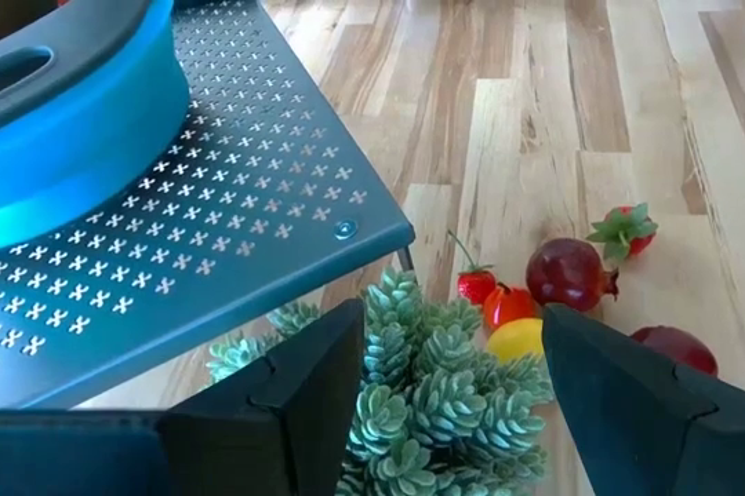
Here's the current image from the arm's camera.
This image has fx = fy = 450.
1. Left of the end effector or right of it, where's the dark red pomegranate seen at x=569, y=280?
right
2. The strawberry seen at x=627, y=229 is on the left or the right of the end effector?
right
3. left or right to line up w/ the yellow lemon?
right
4. What's the camera's distance to the dark red pomegranate seen at x=569, y=280? In cm, please. Round it. Write numbers in words.
twenty-seven centimetres
